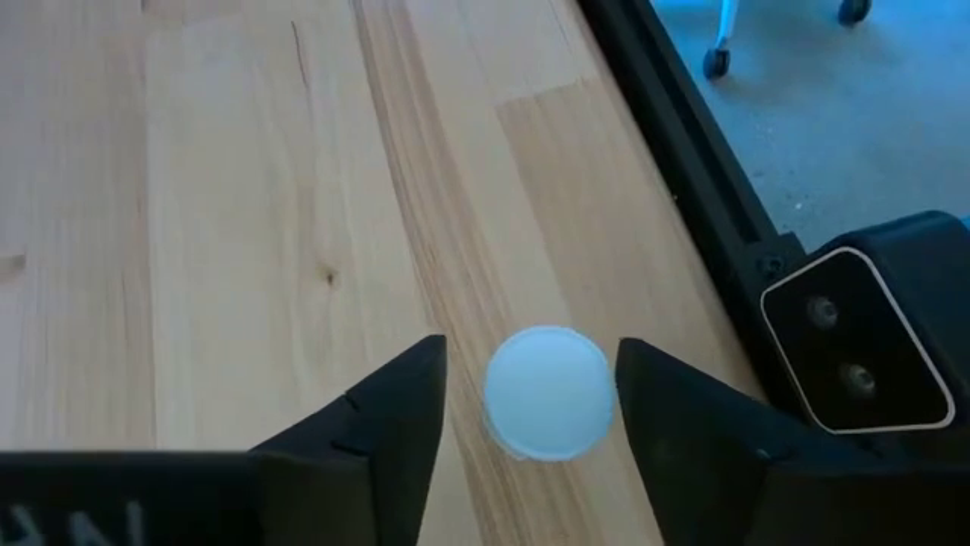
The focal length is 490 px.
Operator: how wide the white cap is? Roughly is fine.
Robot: ~1 inch
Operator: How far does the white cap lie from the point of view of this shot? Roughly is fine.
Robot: ~4 inches
